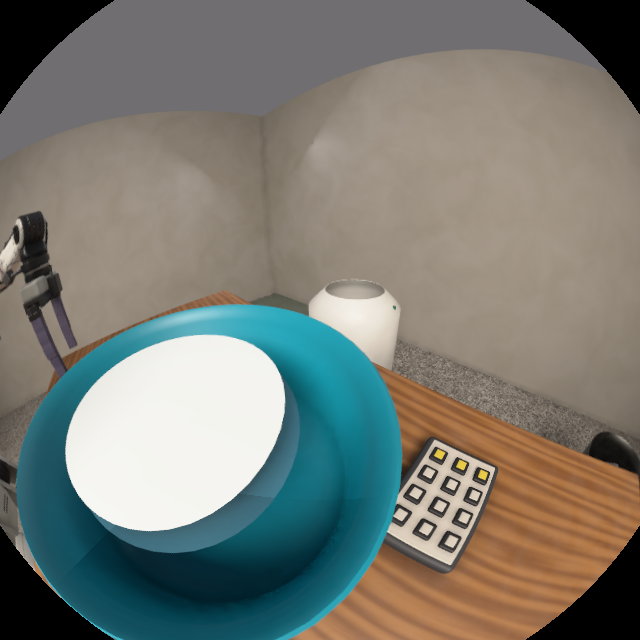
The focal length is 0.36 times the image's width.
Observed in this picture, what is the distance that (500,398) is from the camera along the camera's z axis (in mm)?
1184

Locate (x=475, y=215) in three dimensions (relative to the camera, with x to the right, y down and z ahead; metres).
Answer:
(1.002, -0.673, 1.131)

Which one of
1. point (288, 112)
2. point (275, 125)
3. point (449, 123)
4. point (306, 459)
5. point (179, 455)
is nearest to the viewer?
point (179, 455)

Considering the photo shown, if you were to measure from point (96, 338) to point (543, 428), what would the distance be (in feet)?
12.599

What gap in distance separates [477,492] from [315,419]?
24.6 cm

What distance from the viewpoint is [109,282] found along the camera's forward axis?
1.544 m

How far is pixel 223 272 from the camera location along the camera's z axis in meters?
2.489

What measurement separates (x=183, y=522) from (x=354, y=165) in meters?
2.097

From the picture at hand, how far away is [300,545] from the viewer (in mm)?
156

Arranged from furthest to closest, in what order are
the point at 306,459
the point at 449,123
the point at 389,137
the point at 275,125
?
the point at 275,125 > the point at 389,137 > the point at 449,123 > the point at 306,459

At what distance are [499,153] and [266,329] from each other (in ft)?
5.393

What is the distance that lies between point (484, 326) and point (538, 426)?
83.1cm

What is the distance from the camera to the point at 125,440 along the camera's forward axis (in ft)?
0.423

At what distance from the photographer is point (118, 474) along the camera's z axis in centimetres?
9.9

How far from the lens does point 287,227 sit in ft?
8.056

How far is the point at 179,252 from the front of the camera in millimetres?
2027

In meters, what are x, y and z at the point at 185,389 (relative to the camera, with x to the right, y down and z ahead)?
(-0.135, 0.070, 0.195)

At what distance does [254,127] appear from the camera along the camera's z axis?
202.1 centimetres

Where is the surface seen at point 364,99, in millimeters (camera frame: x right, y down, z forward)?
(362, -1793, 1223)

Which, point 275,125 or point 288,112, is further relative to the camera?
point 275,125

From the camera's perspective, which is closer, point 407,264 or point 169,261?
point 407,264

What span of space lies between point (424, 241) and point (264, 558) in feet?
5.764

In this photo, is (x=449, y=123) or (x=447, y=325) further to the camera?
(x=447, y=325)
